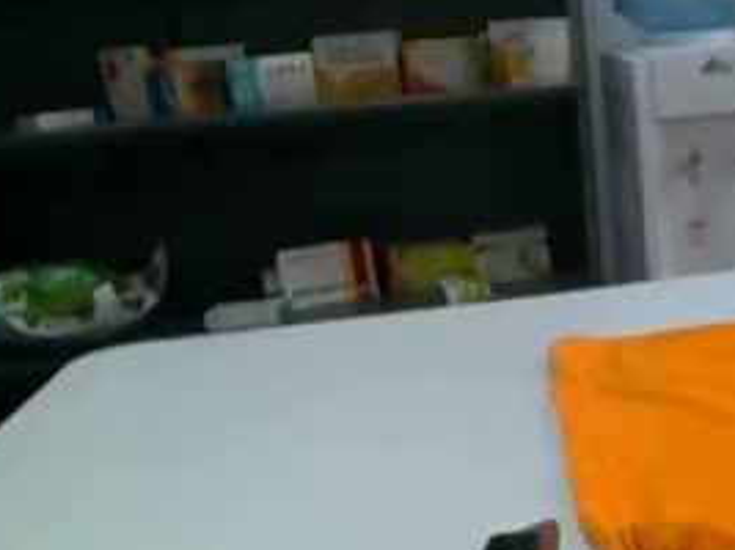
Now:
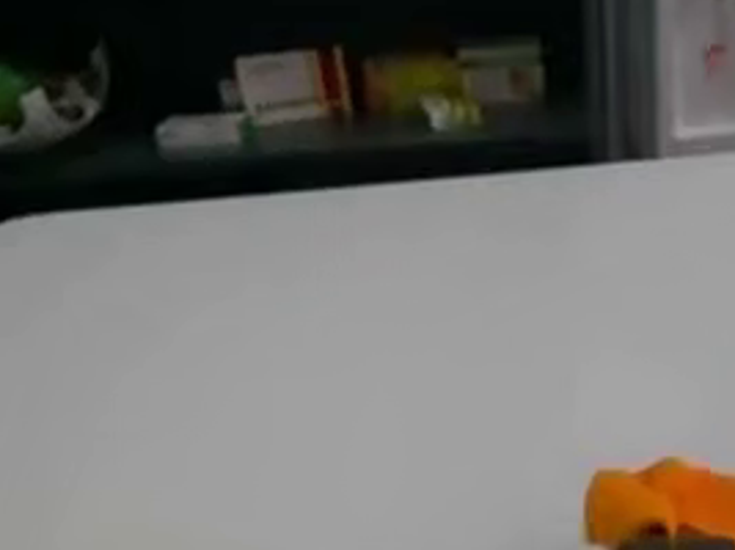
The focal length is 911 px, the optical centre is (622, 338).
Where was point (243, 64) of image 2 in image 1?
[283, 256]
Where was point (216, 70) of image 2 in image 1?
[259, 263]
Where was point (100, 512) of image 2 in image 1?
[170, 511]
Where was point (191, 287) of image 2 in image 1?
[237, 384]
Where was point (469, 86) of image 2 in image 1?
[482, 267]
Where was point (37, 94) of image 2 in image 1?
[106, 288]
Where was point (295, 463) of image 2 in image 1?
[306, 479]
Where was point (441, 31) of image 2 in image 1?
[458, 221]
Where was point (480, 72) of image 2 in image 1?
[492, 254]
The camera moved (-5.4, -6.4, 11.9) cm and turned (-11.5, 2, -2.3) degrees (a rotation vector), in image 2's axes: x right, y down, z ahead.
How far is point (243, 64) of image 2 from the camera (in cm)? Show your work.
Match in image 1: (283, 256)
Lens distortion: small
Corrected for the turn = (283, 256) rotated by (11.5, -2, 2.3) degrees = (239, 48)
Parallax in y = 48 - 64 = -16 px
Pixels from centre = 48 - 338 = -290 px
Depth = (focal length × move down - pixels from centre × move ahead) / parallax = (911 × (-6.4) - (-290) × 11.9) / (-16) = (-5830.4 - (-3451)) / (-16) = -2379.4 / (-16) = 148.7 cm
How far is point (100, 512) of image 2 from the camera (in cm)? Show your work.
Match in image 1: (170, 511)
Lens distortion: small
Corrected for the turn = (170, 511) rotated by (11.5, -2, 2.3) degrees = (134, 309)
Parallax in y = 309 - 512 = -203 px
Pixels from centre = 309 - 338 = -29 px
Depth = (focal length × move down - pixels from centre × move ahead) / parallax = (911 × (-6.4) - (-29) × 11.9) / (-203) = (-5830.4 - (-345.1)) / (-203) = -5485.3 / (-203) = 27.0 cm
